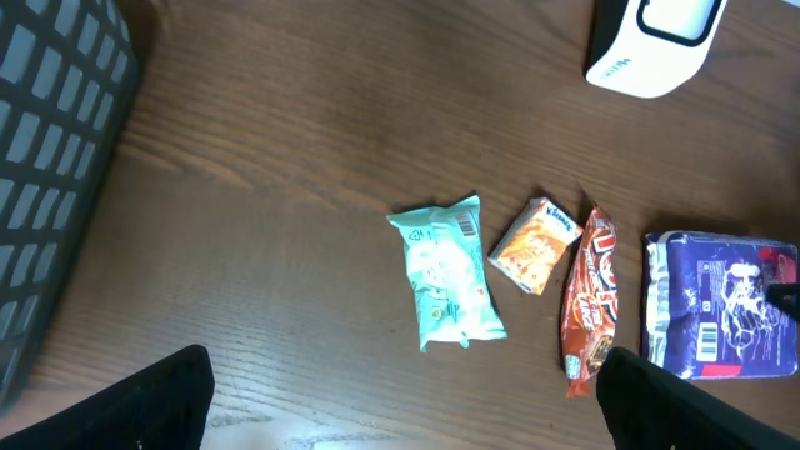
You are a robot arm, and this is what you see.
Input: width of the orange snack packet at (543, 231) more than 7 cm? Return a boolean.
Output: False
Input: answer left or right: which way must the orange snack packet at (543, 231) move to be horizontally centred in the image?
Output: Left
